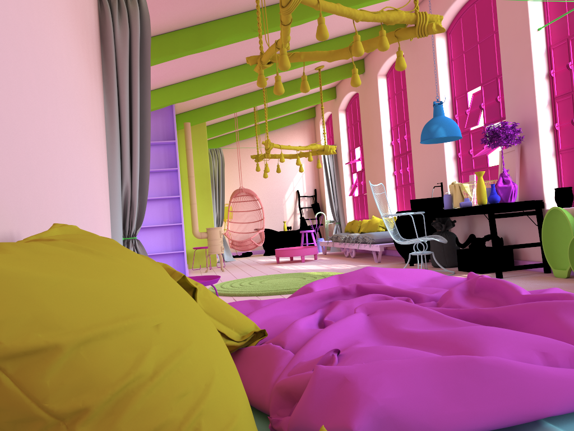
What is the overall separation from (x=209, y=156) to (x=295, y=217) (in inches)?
136

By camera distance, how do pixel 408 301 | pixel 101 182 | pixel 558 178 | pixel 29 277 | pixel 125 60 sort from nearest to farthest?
pixel 29 277
pixel 408 301
pixel 101 182
pixel 125 60
pixel 558 178

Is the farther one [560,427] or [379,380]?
[560,427]

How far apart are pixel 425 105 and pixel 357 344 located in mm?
7211

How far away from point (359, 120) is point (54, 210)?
10079mm

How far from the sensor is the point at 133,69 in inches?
155

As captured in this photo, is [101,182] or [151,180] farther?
[151,180]

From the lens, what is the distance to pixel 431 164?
7994 mm

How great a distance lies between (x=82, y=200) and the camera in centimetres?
275

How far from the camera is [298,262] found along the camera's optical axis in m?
10.0

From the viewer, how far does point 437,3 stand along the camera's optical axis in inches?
293

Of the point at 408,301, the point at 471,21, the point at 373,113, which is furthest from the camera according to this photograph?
the point at 373,113

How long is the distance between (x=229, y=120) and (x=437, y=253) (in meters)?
6.72

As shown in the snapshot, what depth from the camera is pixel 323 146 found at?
978cm

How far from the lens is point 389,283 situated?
259cm

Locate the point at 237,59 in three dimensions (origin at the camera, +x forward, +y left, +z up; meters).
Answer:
(7.58, 0.76, 2.46)

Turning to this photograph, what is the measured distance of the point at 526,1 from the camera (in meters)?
5.60

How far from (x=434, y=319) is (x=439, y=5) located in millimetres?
6919

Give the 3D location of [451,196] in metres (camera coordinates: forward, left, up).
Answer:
(6.59, -2.18, 0.33)

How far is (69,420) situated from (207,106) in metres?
9.44

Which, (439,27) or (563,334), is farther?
(439,27)

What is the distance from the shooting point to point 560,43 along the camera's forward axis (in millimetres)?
5423

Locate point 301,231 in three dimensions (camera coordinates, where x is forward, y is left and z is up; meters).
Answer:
(12.22, -0.37, -0.25)
